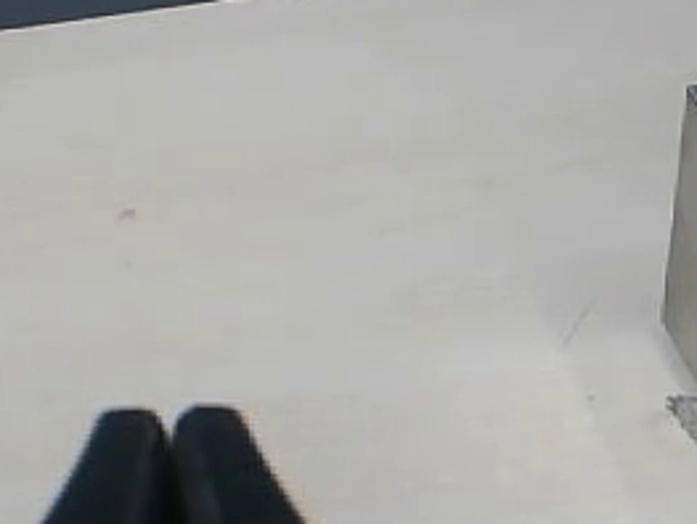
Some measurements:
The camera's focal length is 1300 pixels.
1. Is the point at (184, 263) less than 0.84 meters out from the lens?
Yes
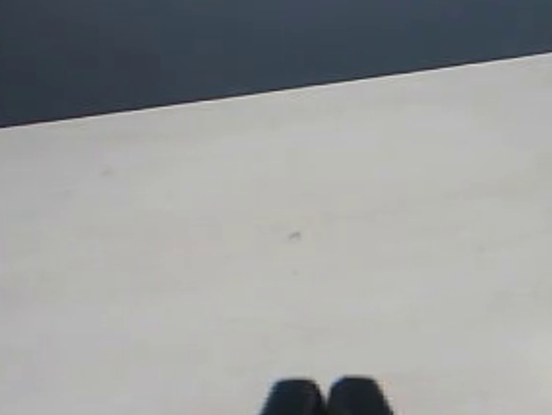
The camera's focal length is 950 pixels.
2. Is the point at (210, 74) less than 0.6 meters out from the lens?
No
